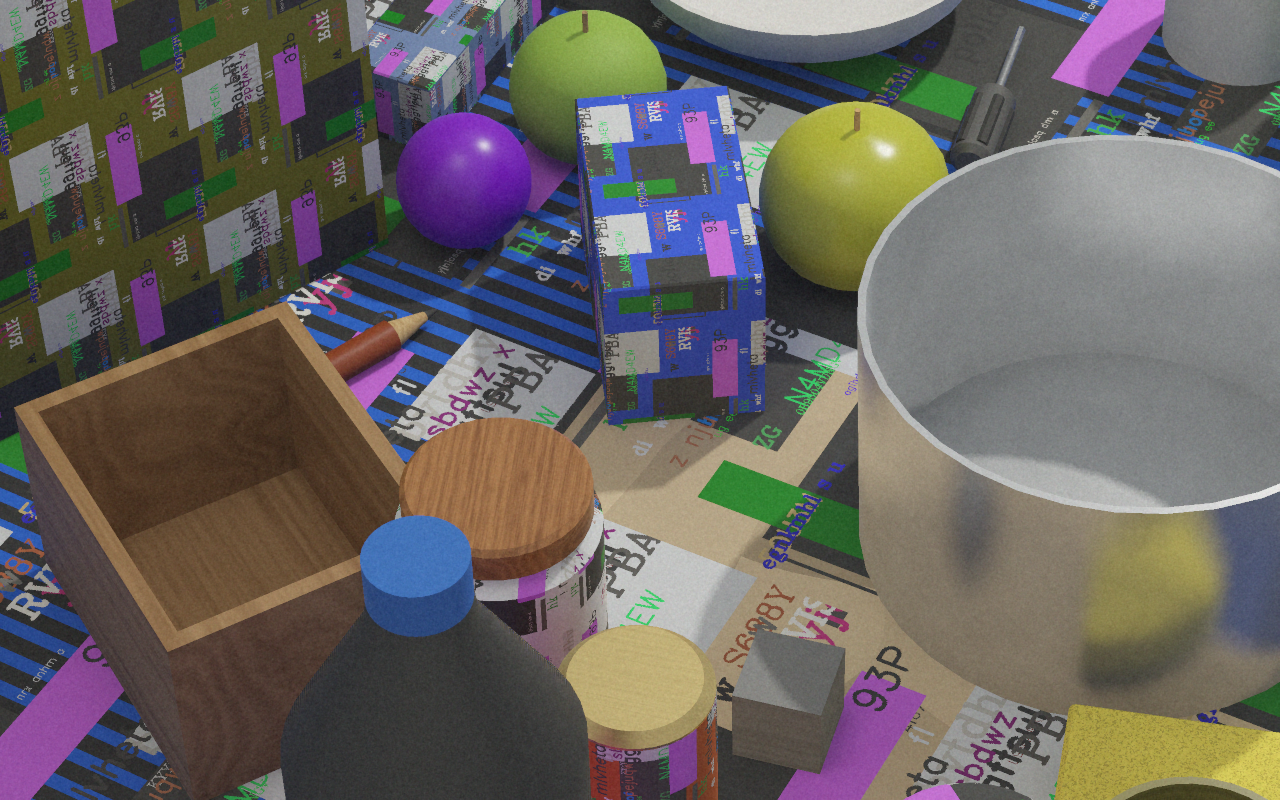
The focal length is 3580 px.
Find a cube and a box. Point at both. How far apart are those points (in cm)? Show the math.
Cube: at (788, 701), depth: about 128.7 cm
Box: at (671, 255), depth: about 139.5 cm
Difference in the image plane: about 17.0 cm
Depth difference = 139.5 - 128.7 = 10.8 cm
Total distance = sqrt(difference in the image plane^2 + depth difference^2) = sqrt(17.0^2 + 10.8^2) = 20.1 cm
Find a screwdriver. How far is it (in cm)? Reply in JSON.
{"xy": [986, 116], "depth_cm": 153.4}
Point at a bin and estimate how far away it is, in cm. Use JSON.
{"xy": [212, 530], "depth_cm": 139.5}
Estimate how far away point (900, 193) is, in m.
1.44
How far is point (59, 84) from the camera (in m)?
1.35
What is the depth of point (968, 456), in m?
1.41
